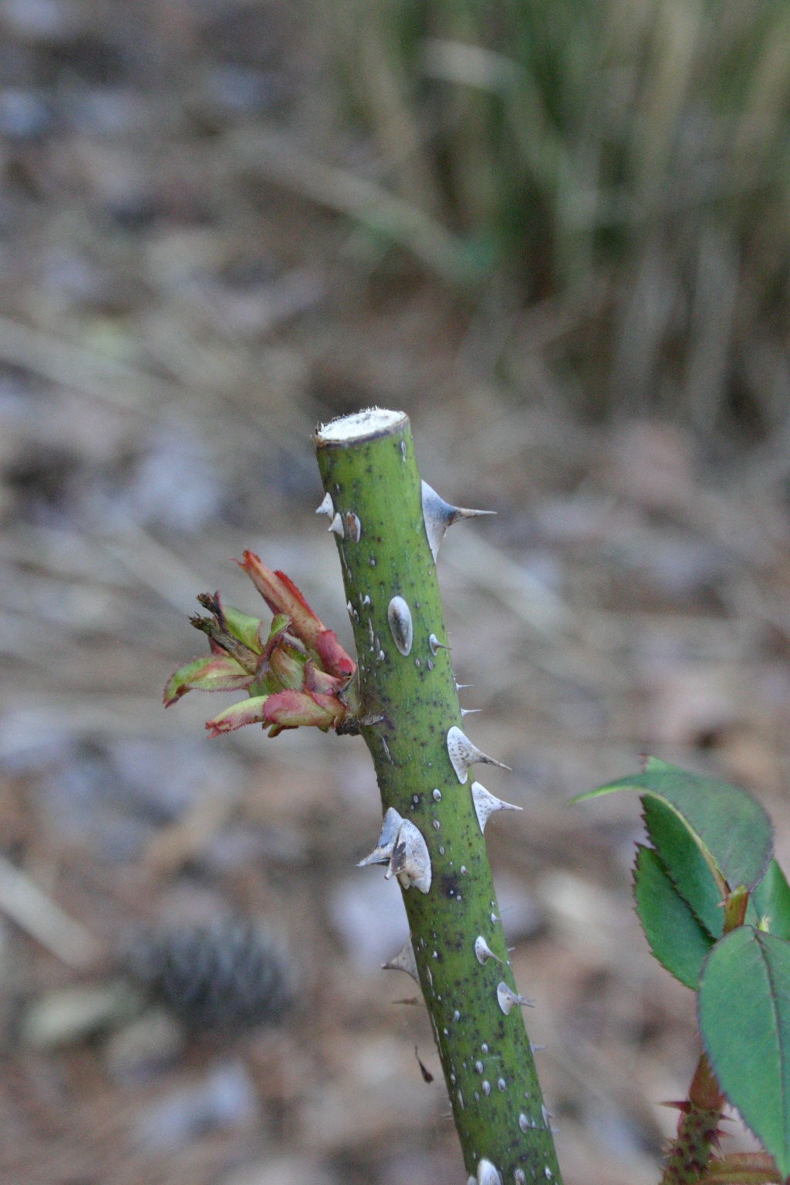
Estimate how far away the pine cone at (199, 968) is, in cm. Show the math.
Opposite edges: (128, 971), (292, 971)
Actual size ~ 5.2 cm
Size in the image = 292 - 128 = 164 px
Focal length ~ 2220 px
Depth = focal length * actual size / size in the image = 2220 * 5.2 / 164 = 70.4 cm
